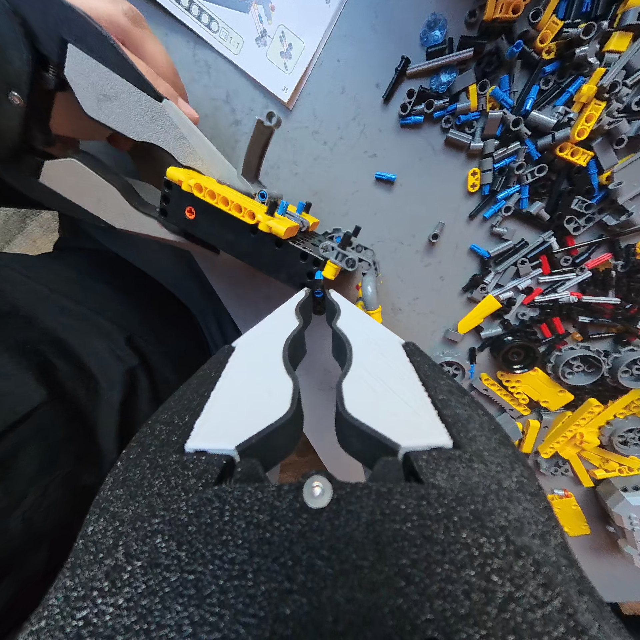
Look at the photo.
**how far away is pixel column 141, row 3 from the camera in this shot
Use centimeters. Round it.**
Approximately 20 centimeters.

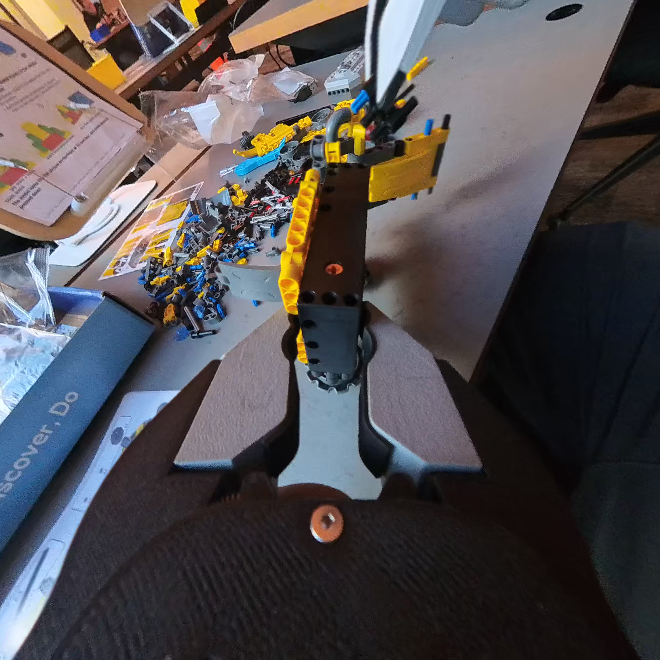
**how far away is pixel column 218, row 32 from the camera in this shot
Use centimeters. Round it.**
Approximately 166 centimeters.

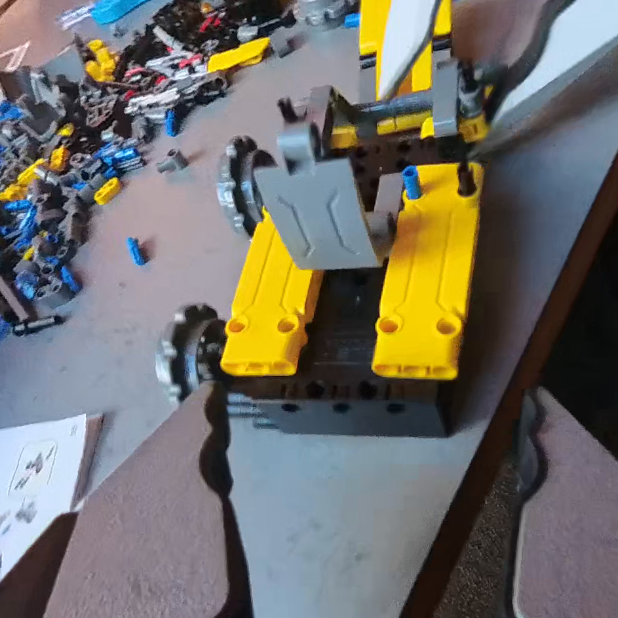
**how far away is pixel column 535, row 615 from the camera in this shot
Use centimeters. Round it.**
Approximately 6 centimeters.

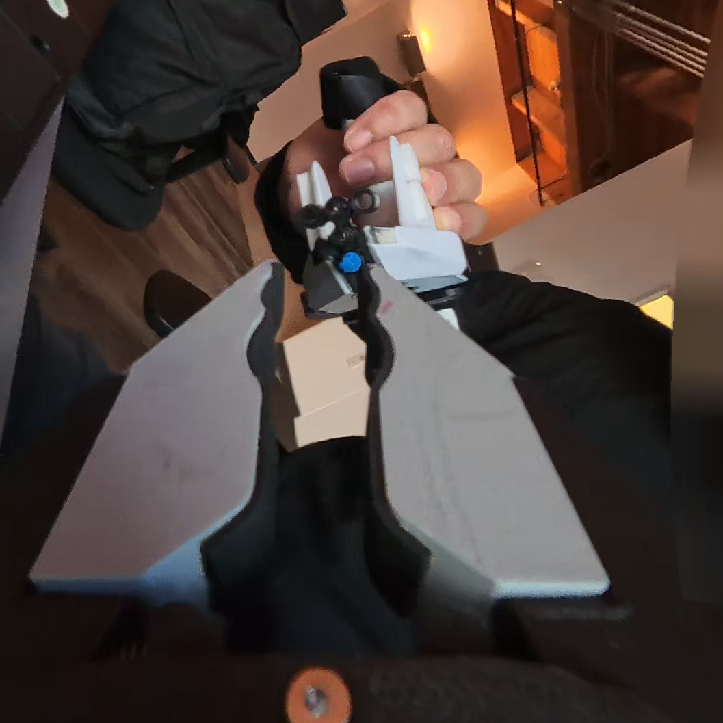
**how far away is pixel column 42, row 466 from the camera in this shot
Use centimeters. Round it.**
Approximately 8 centimeters.

